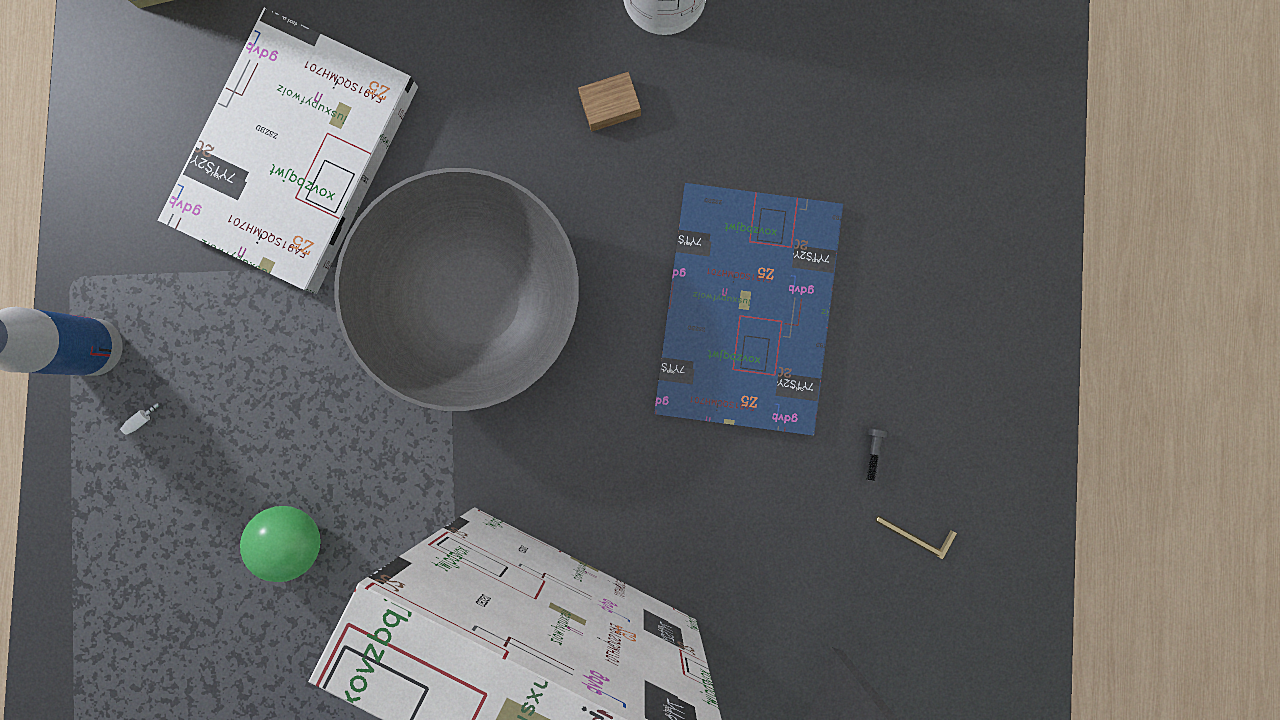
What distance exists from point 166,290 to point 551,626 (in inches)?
17.63

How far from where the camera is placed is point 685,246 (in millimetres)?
734

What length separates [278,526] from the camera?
686mm

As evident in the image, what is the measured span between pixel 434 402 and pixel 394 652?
26.8 centimetres

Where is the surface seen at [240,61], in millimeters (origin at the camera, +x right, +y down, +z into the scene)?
(-311, -232, 726)

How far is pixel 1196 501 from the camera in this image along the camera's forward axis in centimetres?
133.5

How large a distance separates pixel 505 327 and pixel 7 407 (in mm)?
1009

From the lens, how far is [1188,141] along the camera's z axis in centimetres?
135.7

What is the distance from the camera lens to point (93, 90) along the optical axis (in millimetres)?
751

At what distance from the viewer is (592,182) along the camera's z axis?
748mm

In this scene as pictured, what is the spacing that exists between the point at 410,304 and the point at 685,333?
0.715ft

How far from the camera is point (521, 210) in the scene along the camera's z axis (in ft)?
2.31

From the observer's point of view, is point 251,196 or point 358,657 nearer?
point 358,657

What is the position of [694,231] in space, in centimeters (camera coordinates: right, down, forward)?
(4.3, -10.1, 73.5)

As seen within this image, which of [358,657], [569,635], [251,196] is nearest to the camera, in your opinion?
[358,657]

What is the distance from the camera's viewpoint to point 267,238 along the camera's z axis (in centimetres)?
72.0

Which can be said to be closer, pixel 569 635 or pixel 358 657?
pixel 358 657
